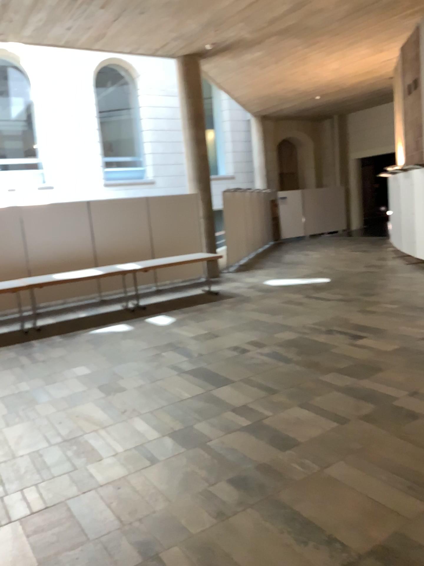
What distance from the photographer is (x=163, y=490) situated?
8.85ft

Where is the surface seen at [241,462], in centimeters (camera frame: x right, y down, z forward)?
(18, 114, 292)

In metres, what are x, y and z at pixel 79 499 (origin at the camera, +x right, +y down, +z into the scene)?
(-0.75, 1.27, 2.71)

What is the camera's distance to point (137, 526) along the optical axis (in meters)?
2.42

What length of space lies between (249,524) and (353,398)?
165 centimetres

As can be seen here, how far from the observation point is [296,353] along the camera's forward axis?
4895mm

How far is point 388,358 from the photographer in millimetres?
4480

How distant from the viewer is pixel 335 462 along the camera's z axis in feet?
9.28

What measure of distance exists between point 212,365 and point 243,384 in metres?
0.69

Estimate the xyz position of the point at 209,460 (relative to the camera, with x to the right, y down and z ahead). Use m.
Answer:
(-0.01, 1.15, 2.98)

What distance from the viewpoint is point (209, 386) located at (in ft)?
13.9

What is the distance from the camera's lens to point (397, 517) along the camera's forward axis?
7.53 ft

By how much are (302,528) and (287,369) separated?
2244 mm

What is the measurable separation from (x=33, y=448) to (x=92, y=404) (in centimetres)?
74

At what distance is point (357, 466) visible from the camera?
276cm

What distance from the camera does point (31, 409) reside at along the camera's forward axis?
4082 millimetres
